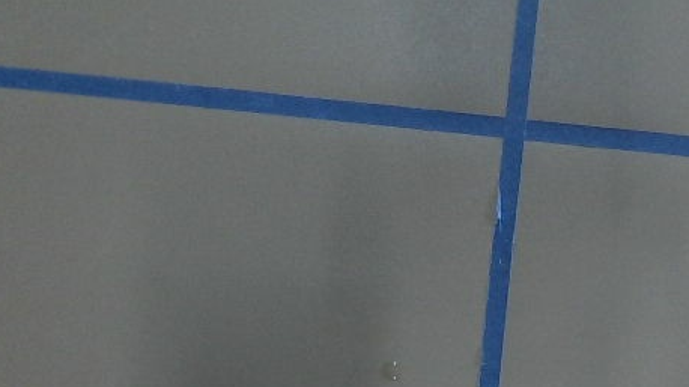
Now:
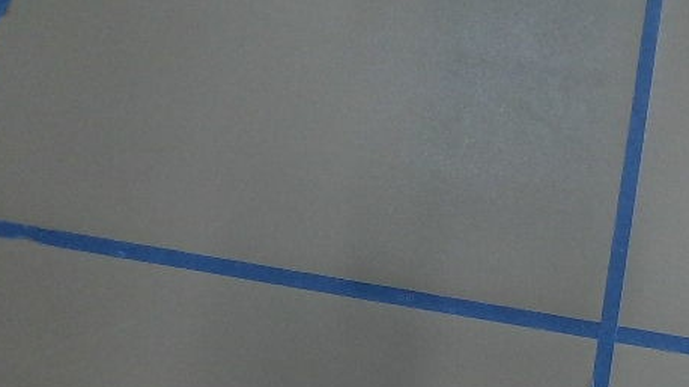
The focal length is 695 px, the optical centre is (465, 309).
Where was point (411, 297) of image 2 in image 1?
[270, 100]
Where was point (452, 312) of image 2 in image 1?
[322, 116]
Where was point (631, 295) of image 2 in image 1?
[542, 81]
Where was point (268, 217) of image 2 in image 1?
[85, 12]
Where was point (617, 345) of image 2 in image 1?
[526, 143]
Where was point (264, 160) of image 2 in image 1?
out of view
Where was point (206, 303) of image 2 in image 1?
[20, 125]
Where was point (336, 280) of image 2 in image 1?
[176, 86]
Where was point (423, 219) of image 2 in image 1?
[278, 1]
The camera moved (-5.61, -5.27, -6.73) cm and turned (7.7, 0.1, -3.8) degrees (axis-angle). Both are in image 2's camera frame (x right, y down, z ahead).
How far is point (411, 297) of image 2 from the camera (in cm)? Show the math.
Match in image 1: (270, 100)
Lens distortion: small
Without the rotation = (270, 100) rotated by (-7.7, -0.1, 3.8) degrees = (286, 186)
Shift in x = 286 - 411 = -125 px
Pixels from centre = 286 - 465 = -179 px
Depth = (focal length * move right - pixels from centre * move ahead) / shift = (695 * (-5.61) - (-179) * (-6.73)) / (-125) = (-3898.95 - 1204.67) / (-125) = -5103.62 / (-125) = 40.8 cm
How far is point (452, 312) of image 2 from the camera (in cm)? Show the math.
Match in image 1: (322, 116)
Lens distortion: small
Without the rotation = (322, 116) rotated by (-7.7, -0.1, 3.8) degrees = (334, 205)
Shift in x = 334 - 452 = -118 px
Pixels from centre = 334 - 465 = -131 px
Depth = (focal length * move right - pixels from centre * move ahead) / shift = (695 * (-5.61) - (-131) * (-6.73)) / (-118) = (-3898.95 - 881.63) / (-118) = -4780.58 / (-118) = 40.5 cm
